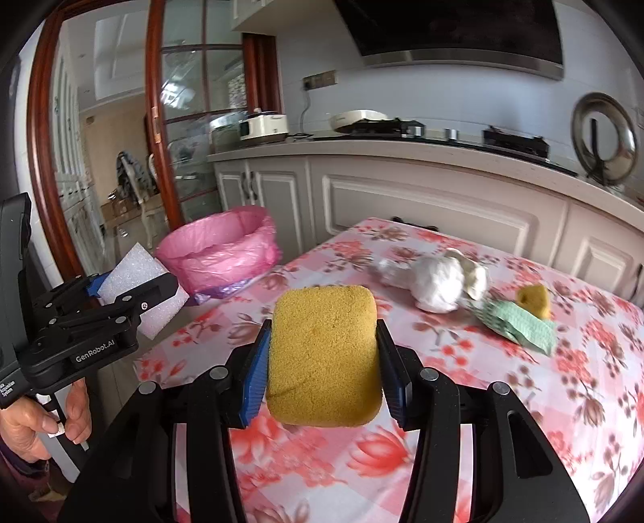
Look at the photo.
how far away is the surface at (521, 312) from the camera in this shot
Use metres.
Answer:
0.231 metres.
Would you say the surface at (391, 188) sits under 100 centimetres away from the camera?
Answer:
Yes.
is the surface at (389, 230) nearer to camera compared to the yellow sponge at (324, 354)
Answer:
No.
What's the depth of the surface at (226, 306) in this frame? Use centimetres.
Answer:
36.7 centimetres.
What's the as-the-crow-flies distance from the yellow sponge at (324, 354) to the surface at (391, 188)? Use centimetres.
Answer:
58.2 centimetres.
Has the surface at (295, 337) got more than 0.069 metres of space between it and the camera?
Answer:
Yes.
